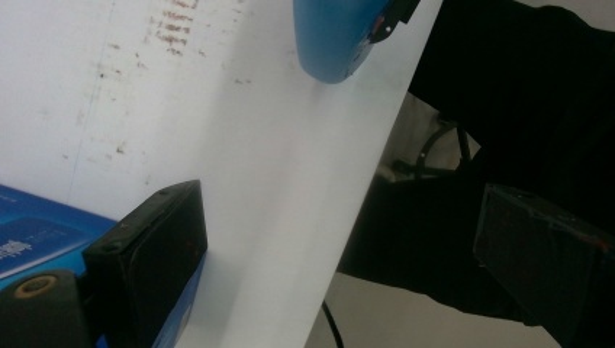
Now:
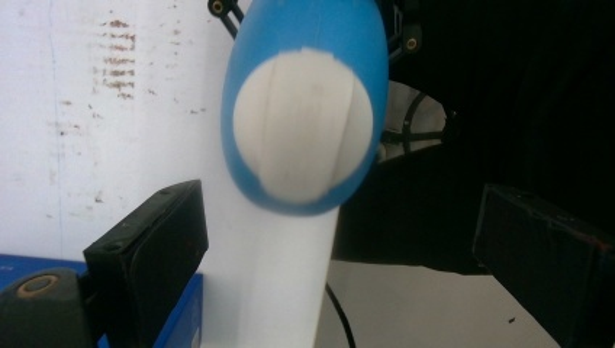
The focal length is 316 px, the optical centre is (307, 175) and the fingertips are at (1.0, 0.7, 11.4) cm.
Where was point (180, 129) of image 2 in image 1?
[221, 96]
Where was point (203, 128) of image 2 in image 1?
[244, 100]
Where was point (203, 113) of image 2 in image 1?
[248, 85]
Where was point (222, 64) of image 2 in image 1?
[279, 40]
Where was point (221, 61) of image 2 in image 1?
[278, 37]
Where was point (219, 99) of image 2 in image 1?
[268, 75]
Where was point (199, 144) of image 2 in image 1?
[236, 114]
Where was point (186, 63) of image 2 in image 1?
[242, 32]
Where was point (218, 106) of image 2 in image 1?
[265, 82]
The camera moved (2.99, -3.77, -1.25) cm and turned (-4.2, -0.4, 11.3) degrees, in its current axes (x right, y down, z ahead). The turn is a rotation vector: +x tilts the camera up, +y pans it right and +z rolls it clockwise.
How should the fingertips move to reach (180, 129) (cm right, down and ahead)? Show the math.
Same point in image 1: (221, 96)
Lens distortion: small
Corrected for the turn = (221, 96) rotated by (4.2, 0.4, -11.3) degrees = (205, 90)
Shift in y = 90 - 129 = -39 px
Pixels from centre = 90 - 175 = -85 px
Depth = (focal length * move down - pixels from centre * move ahead) / shift = (316 * (-3.77) - (-85) * (-1.25)) / (-39) = (-1191.32 - 106.25) / (-39) = -1297.57 / (-39) = 33.3 cm
Right of the camera = (x - centre x) * depth / focal length = (180 - 307) * 33.3 / 316 = -13.4 cm
Down from the camera = (y - centre y) * depth / focal length = (129 - 175) * 33.3 / 316 = -4.8 cm
Offset = (right, down, depth) - fingertips = (-13.4, -4.8, 33.3) - (1.0, 0.7, 11.4) = (-14.4, -5.5, 21.9) cm
Between the fingers? no
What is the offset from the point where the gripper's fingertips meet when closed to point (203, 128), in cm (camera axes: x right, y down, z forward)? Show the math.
Same point in image 1: (244, 100)
Lens distortion: small
Corrected for the turn = (244, 100) rotated by (4.2, 0.4, -11.3) degrees = (229, 89)
Shift in y = 89 - 128 = -39 px
Pixels from centre = 89 - 175 = -86 px
Depth = (focal length * move down - pixels from centre * move ahead) / shift = (316 * (-3.77) - (-86) * (-1.25)) / (-39) = (-1191.32 - 107.5) / (-39) = -1298.82 / (-39) = 33.3 cm
Right of the camera = (x - centre x) * depth / focal length = (203 - 307) * 33.3 / 316 = -11.0 cm
Down from the camera = (y - centre y) * depth / focal length = (128 - 175) * 33.3 / 316 = -5.0 cm
Offset = (right, down, depth) - fingertips = (-11.0, -5.0, 33.3) - (1.0, 0.7, 11.4) = (-12.0, -5.7, 21.9) cm
Between the fingers? no
